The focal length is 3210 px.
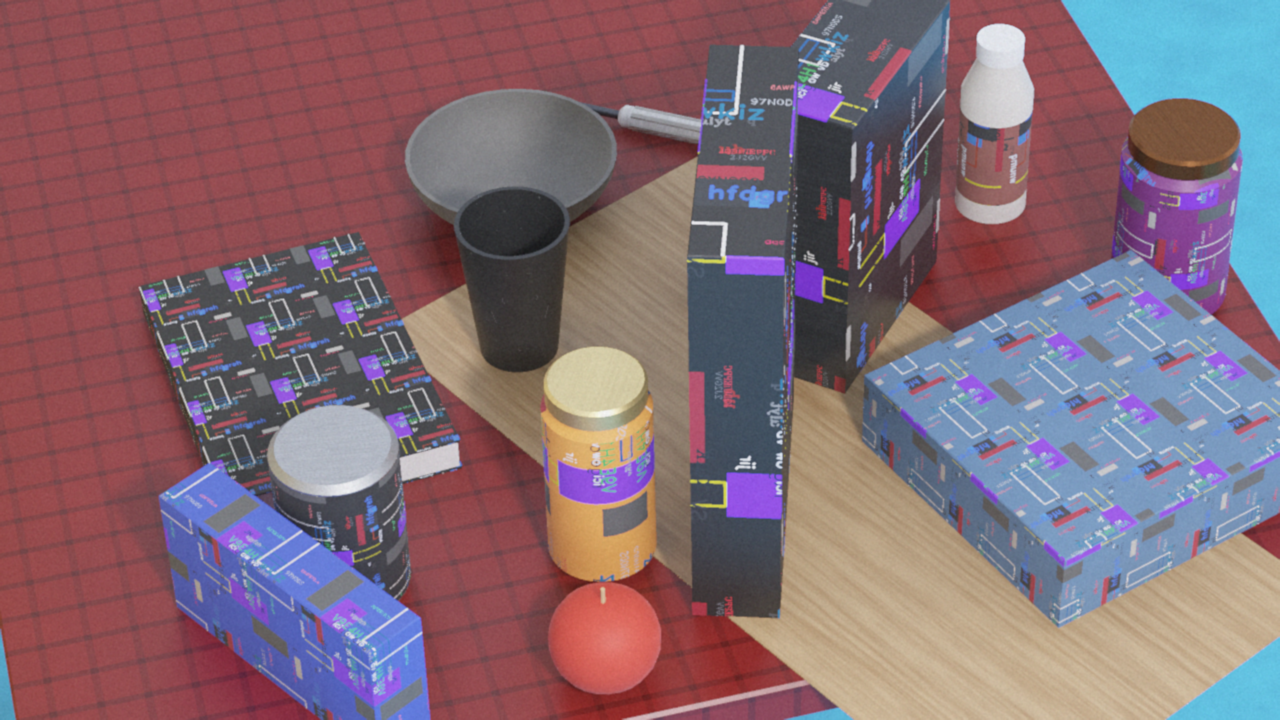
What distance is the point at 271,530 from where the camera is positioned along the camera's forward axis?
178.8 centimetres

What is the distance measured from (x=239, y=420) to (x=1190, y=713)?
112.7 centimetres

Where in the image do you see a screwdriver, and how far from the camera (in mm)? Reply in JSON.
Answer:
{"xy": [654, 122], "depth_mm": 2187}

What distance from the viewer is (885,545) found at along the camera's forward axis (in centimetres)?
189.6

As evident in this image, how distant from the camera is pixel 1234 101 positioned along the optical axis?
343.1cm

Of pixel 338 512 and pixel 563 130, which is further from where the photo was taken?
pixel 563 130

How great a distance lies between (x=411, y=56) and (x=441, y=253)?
8.69 inches

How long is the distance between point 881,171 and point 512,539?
1.024ft

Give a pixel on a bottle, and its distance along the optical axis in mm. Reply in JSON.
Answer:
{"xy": [994, 129], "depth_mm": 2067}

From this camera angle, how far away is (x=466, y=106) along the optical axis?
216.7 cm

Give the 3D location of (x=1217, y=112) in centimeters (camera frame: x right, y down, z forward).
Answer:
(35.7, -15.3, 198.6)

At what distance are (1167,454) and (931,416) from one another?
0.139 metres

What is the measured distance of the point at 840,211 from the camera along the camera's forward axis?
6.240ft

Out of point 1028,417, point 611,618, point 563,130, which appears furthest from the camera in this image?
point 563,130

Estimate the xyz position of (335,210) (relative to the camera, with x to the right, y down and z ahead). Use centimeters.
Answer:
(-20.3, -10.0, 214.4)

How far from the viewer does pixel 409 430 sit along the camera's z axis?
1947mm

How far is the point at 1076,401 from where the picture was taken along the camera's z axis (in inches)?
74.96

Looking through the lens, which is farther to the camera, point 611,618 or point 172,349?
point 172,349

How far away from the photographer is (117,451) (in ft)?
6.471
